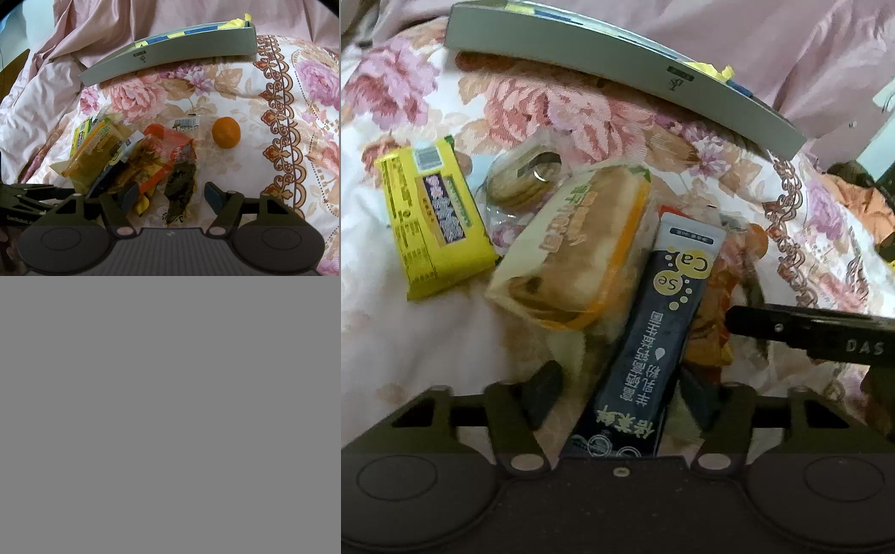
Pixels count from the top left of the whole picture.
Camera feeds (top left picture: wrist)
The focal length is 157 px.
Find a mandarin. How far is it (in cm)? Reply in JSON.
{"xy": [226, 132], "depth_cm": 16.8}
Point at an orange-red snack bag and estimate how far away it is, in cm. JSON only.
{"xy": [161, 153], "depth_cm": 17.6}
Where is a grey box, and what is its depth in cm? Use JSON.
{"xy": [173, 53], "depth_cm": 18.7}
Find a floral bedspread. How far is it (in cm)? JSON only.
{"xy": [286, 106], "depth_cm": 16.5}
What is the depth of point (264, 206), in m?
0.070
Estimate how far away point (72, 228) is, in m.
0.049
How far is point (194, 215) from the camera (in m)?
0.145
